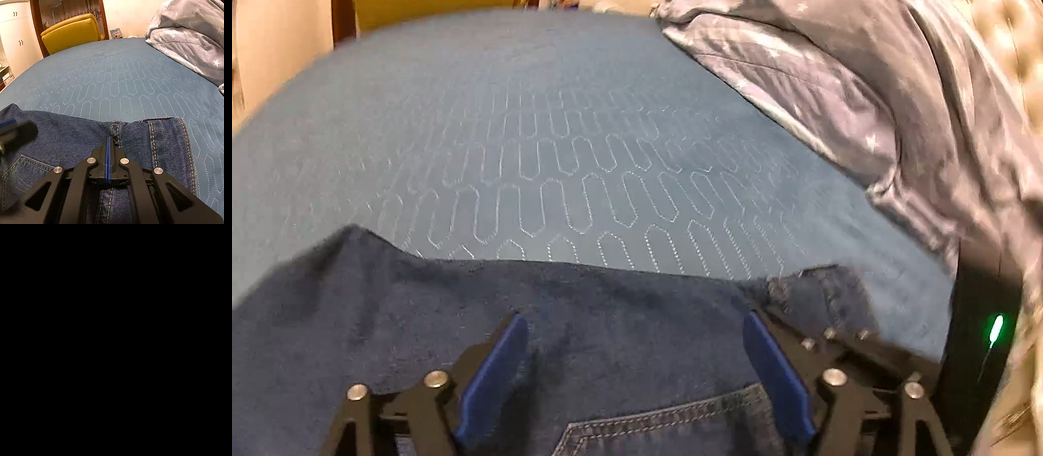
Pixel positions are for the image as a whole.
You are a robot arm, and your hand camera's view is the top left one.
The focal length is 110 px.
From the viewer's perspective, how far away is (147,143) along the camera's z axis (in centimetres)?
10.1

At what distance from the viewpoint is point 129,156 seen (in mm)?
100

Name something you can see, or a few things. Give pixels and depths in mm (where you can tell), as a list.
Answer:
- grey starred quilt (203,43)
- yellow chair (71,29): 1009 mm

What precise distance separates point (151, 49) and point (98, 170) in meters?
0.652

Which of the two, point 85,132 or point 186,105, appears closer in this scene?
point 85,132

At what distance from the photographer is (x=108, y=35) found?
161.7 cm

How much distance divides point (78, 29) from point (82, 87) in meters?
1.330

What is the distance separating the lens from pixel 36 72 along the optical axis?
56.4 cm

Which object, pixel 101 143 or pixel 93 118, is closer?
pixel 101 143

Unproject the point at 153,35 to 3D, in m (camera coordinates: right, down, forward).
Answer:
(0.267, -0.496, 0.519)

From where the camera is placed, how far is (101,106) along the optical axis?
0.190m

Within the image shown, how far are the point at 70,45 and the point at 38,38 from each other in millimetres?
1352

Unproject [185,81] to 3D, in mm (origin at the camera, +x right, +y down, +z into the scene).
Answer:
(196, -83, 227)

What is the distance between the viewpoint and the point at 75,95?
229 millimetres

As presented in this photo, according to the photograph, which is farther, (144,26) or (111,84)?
(144,26)

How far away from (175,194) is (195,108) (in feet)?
0.563

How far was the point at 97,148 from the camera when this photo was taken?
0.095 metres

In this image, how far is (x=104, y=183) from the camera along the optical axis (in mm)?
64
